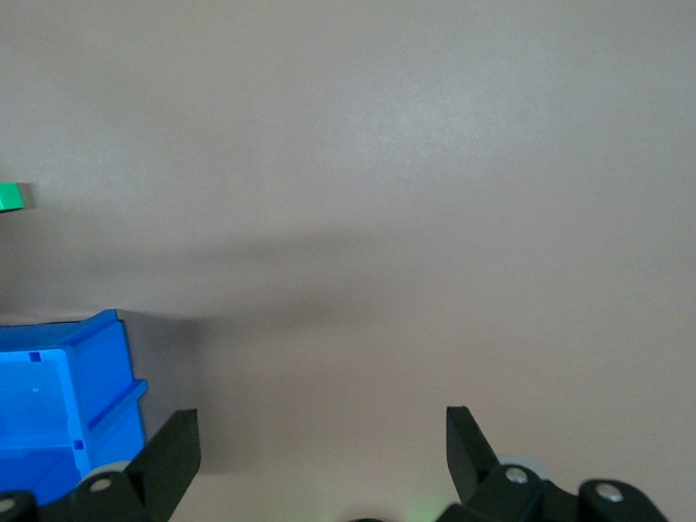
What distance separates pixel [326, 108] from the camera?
55.3 centimetres
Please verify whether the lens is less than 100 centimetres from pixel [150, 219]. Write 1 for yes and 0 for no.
1
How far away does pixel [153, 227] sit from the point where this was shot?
59.8 centimetres
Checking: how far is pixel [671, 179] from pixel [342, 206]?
44.0 centimetres
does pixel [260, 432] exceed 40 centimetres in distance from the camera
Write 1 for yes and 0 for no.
1
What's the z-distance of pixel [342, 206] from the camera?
58.0 centimetres
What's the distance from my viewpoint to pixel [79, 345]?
52.9 centimetres
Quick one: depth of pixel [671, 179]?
55.3 centimetres
